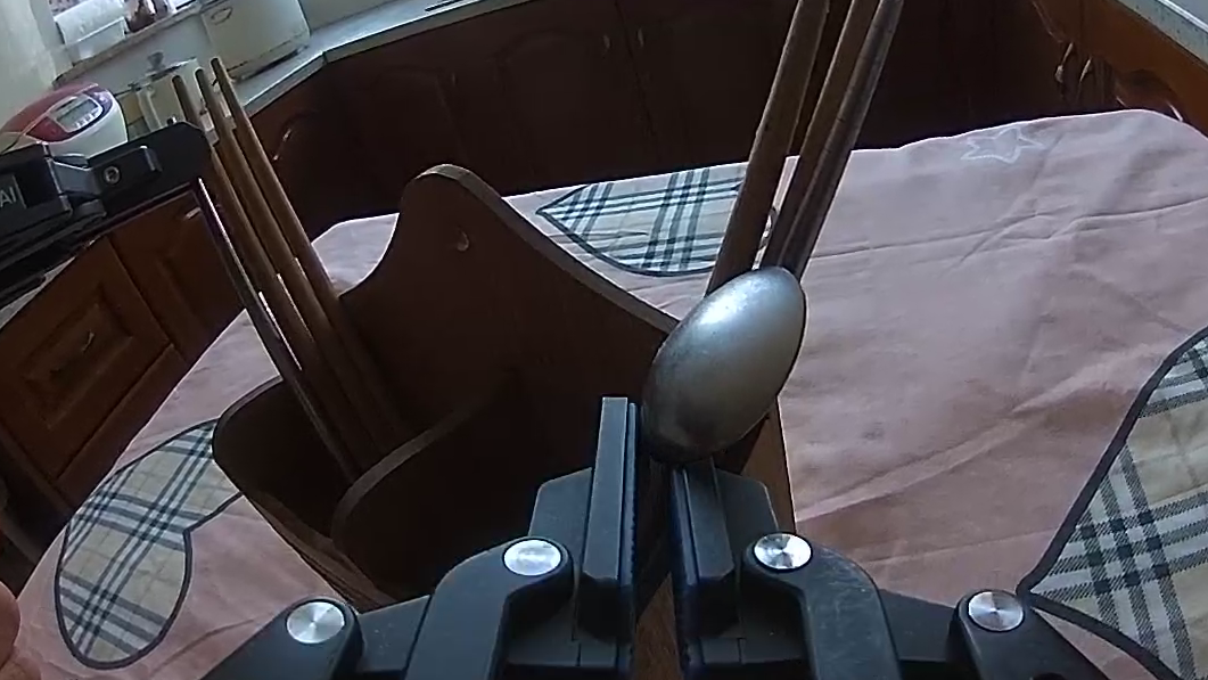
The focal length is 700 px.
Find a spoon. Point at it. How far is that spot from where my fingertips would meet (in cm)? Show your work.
Where the fingertips would meet: at (638, 429), depth ≈ 12.9 cm
Spoon: at (716, 377), depth ≈ 10.2 cm
Forward = object depth - fingertip depth = 10.2 - 12.9 = -2.7 cm
Right of the fingertips ≈ 1.1 cm
Down from the fingertips ≈ -1.5 cm
Total distance = sqrt(forward^2 + right^2 + down^2) = sqrt((-2.7)^2 + 1.1^2 + (-1.5)^2) = 3.3 cm
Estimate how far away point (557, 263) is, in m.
0.15
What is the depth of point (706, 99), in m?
1.39
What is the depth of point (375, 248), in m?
0.58
